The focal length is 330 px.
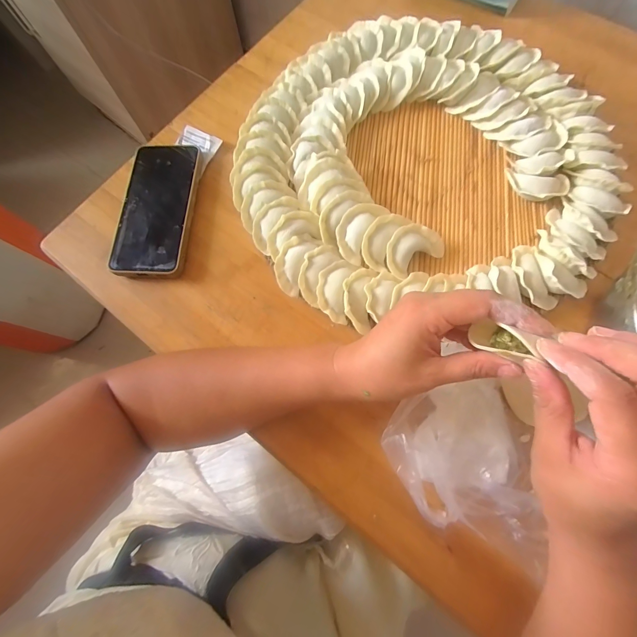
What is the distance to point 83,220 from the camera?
375mm

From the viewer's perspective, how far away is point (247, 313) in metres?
0.34

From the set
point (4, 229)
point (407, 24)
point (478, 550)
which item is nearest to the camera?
point (478, 550)

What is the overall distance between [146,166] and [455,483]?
46.1cm

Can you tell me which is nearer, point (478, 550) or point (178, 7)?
point (478, 550)

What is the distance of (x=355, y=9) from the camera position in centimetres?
45.9

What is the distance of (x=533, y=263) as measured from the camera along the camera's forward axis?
1.007 ft

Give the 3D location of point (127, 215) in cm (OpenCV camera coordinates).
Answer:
(-21.4, -11.6, 36.5)

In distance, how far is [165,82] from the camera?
87.0 cm

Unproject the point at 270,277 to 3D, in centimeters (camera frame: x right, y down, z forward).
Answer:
(-5.1, -4.3, 34.5)

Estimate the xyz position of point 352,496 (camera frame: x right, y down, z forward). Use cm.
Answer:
(3.0, 15.7, 28.8)

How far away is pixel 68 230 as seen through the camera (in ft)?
1.23

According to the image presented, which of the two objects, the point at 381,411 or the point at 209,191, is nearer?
the point at 381,411

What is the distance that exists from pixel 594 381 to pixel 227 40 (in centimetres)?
117.9

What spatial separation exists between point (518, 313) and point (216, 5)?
43.79 inches

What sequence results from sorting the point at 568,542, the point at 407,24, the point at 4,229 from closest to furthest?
1. the point at 568,542
2. the point at 407,24
3. the point at 4,229

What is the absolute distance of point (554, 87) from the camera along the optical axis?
36.1 cm

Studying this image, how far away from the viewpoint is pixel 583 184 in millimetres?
335

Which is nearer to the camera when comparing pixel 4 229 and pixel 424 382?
pixel 424 382

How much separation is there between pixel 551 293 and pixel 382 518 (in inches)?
10.33

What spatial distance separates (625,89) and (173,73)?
0.97 m

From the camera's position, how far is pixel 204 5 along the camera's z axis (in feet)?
2.72

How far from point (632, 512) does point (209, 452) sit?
417mm
